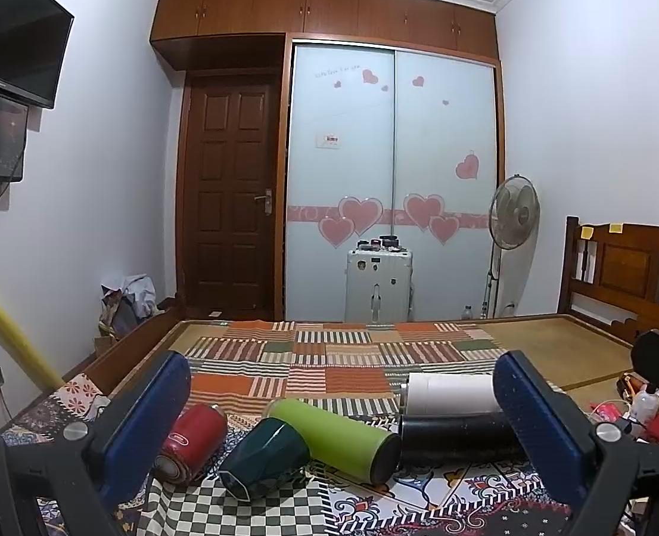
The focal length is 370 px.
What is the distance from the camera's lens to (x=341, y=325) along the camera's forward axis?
1.540 meters

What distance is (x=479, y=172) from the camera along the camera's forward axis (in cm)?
231.7

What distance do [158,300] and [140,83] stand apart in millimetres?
1679

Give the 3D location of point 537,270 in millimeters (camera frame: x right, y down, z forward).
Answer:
(1251, 31, 1957)

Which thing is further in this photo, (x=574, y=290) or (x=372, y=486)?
(x=574, y=290)

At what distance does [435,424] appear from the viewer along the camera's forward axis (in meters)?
0.384

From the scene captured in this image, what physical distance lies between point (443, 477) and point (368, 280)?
165.4 cm

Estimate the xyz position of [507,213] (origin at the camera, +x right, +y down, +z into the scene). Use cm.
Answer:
(97.9, -29.0, 183.1)

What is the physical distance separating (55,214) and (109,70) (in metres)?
0.921

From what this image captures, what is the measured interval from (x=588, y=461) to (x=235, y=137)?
304.7 centimetres

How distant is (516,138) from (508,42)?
74.8 cm

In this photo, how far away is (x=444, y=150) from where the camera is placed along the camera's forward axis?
7.506ft

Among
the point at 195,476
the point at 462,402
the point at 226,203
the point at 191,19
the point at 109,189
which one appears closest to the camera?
the point at 195,476

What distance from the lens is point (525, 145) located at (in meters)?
2.033

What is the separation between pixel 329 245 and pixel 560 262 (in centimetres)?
141.8

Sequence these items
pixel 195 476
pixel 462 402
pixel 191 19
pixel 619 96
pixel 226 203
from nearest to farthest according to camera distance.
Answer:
pixel 195 476, pixel 462 402, pixel 619 96, pixel 191 19, pixel 226 203

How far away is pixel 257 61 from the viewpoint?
2542 millimetres

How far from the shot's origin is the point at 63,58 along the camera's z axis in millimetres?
1044

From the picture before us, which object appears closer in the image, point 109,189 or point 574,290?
point 574,290

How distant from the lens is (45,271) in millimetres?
1249

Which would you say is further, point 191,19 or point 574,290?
point 191,19

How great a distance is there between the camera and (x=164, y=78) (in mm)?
2427

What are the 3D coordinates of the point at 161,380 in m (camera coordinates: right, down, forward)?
(-0.049, 0.033, 0.097)
